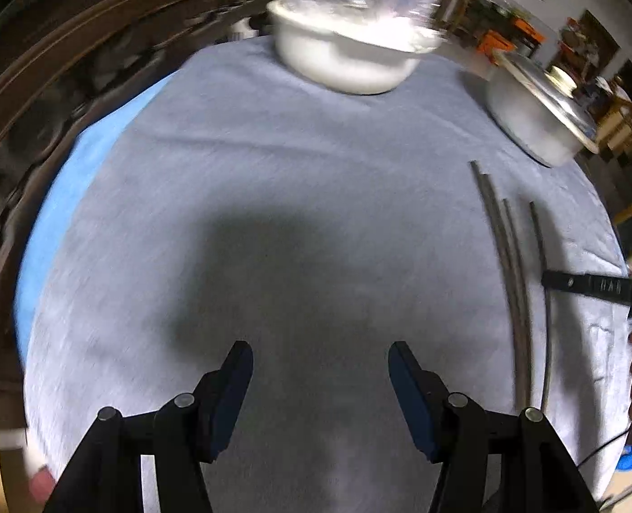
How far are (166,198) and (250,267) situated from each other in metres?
0.087

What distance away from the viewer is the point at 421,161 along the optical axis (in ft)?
0.785

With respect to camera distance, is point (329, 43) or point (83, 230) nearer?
point (83, 230)

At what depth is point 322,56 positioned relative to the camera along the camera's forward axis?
0.202 meters

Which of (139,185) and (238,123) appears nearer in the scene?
(139,185)

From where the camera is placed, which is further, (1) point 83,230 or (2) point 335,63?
(2) point 335,63

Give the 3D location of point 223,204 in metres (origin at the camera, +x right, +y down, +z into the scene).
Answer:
(-0.065, -0.038, 0.186)

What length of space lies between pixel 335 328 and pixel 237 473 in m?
0.109

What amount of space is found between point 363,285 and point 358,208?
2.36 inches

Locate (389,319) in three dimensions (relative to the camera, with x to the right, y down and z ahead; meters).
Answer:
(0.048, 0.040, 0.171)

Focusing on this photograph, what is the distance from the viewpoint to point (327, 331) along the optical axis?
16.2cm

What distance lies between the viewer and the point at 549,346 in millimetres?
185

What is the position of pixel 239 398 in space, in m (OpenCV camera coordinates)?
(-0.029, 0.052, 0.089)

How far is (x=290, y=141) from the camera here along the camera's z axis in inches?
8.68

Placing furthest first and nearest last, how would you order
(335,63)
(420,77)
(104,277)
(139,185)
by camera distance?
(420,77)
(335,63)
(139,185)
(104,277)

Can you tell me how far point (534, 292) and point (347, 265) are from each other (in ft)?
0.637

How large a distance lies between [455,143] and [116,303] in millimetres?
350

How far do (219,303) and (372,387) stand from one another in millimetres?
106

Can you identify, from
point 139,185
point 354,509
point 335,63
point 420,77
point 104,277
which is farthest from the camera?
point 420,77

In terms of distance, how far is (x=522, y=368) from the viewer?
0.171 meters

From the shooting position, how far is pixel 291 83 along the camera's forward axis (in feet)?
0.851

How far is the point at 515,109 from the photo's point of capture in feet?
0.838

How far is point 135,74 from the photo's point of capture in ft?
0.727
